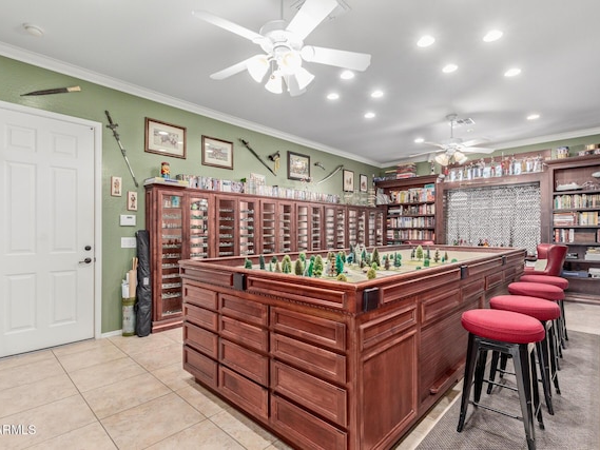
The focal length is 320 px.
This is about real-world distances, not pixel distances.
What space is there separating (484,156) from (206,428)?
7.52 meters

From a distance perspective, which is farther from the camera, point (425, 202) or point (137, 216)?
point (425, 202)

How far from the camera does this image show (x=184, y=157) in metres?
4.69

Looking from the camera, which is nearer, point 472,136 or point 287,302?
point 287,302

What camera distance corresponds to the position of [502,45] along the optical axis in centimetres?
317

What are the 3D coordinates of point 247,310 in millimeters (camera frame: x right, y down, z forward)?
(-358, 580, 2145)

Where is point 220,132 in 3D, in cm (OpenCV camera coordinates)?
(-130, -152, 517)

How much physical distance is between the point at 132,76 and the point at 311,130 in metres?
3.12

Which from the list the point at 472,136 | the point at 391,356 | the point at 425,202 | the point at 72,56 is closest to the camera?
the point at 391,356

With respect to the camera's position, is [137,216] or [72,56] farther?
[137,216]

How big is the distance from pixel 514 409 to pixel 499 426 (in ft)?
1.09

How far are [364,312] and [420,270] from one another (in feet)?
2.40

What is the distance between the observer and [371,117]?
209 inches

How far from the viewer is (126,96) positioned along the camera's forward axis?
4.10 metres

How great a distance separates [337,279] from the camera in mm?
1808

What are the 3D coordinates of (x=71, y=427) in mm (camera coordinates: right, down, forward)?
(-1552, 1373, 2135)

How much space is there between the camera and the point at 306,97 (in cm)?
445

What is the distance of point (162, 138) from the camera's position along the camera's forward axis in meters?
4.46

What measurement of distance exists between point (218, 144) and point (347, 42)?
2.72 meters

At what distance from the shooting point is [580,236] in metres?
5.77

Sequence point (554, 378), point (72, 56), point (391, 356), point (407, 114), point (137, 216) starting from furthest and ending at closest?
point (407, 114) > point (137, 216) > point (72, 56) > point (554, 378) > point (391, 356)

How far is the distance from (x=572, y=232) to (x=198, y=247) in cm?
657

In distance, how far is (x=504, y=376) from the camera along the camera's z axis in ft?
9.22
